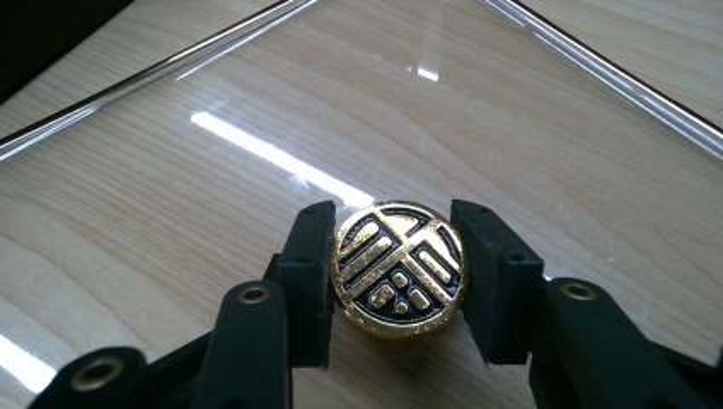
Looking through the camera, point [118, 304] is about 0.11 m away.
Between point [190, 316] and point [48, 152], the distance is 0.08 m.
The estimated depth of point [91, 222] from the camera is 0.12 m.
A straight line from point [118, 304] to point [681, 181] would be 0.19 m long.
From the lens, point [681, 181] is about 0.13 m away.
The photo places point [623, 28] at a depth of 0.17 m.
Of point [48, 152] and point [190, 316], the one farther from the camera is point [48, 152].
The camera is separated from point [653, 120] by 0.14 m.
